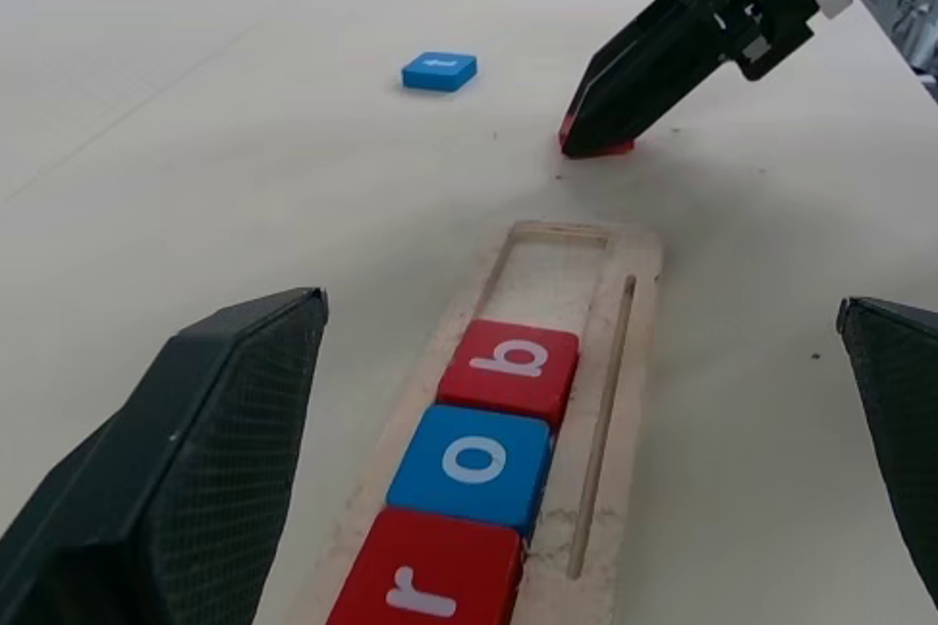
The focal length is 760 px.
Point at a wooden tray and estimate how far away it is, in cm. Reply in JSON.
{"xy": [558, 276], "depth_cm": 23.4}
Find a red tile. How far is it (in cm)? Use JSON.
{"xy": [425, 600], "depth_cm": 13.3}
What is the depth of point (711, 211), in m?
0.266
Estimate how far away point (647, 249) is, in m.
0.242
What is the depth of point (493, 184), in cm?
29.3
